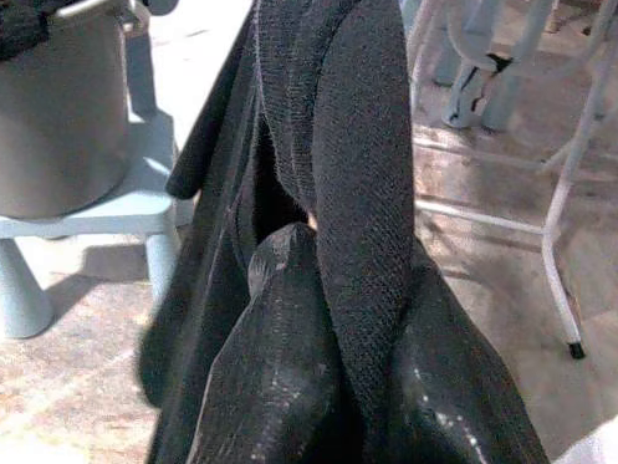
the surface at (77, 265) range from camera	1010 mm.
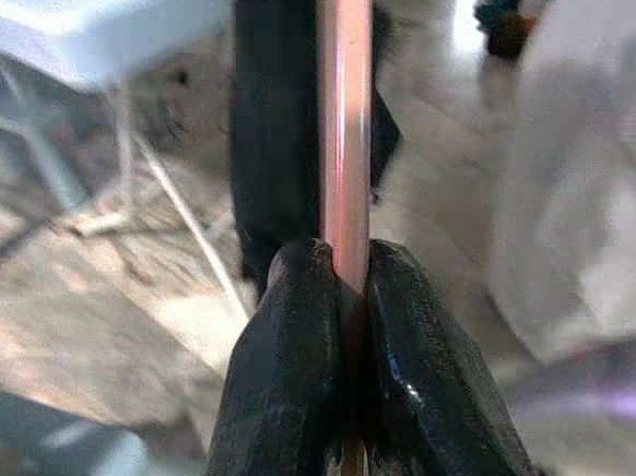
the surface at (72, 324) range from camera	967 mm.
